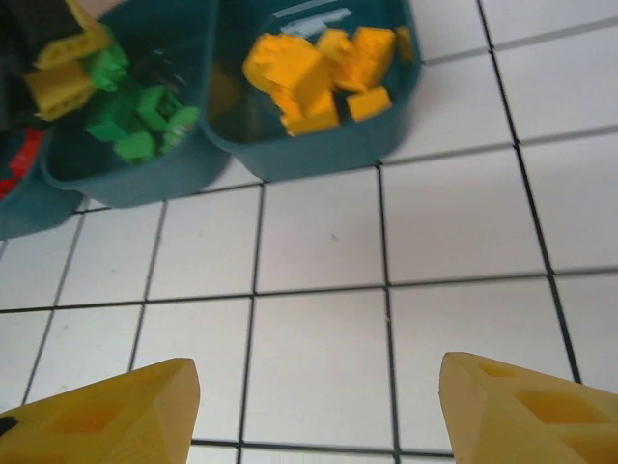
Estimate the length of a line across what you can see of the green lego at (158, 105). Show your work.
True size: about 4.0 cm
Opposite edges: (143, 121), (171, 93)
Size in the image = sqrt((171 - 143)^2 + (121 - 93)^2) = 40 px
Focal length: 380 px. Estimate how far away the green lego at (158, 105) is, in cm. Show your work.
Distance from the camera = focal length * true size / size in the image = 380 * 4.0 / 40 = 38.0 cm
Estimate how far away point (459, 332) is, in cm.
23.4
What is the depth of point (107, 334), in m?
0.313
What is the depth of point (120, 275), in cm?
33.6
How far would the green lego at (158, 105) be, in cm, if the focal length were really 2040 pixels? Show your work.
Distance from the camera = focal length * true size / size in the image = 2040 * 4.0 / 40 = 204.0 cm
